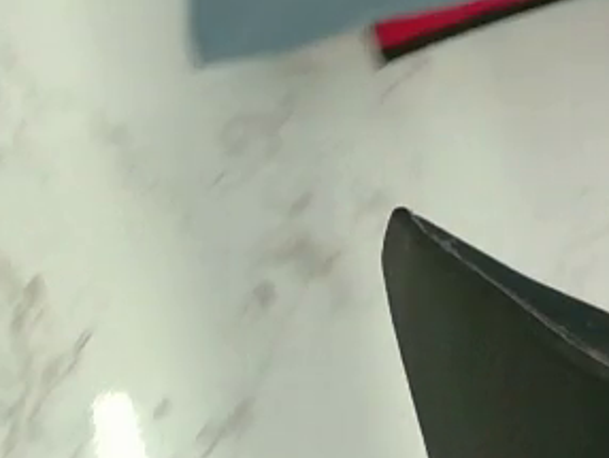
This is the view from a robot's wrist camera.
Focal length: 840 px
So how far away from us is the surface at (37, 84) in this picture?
18.1 in.
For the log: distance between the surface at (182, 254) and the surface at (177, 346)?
1.9 in.
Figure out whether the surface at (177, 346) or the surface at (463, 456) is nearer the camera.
The surface at (463, 456).
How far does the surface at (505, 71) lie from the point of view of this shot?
16.9 in.
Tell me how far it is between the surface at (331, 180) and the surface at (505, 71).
4.0 in.
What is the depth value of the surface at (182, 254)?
17.5 in.
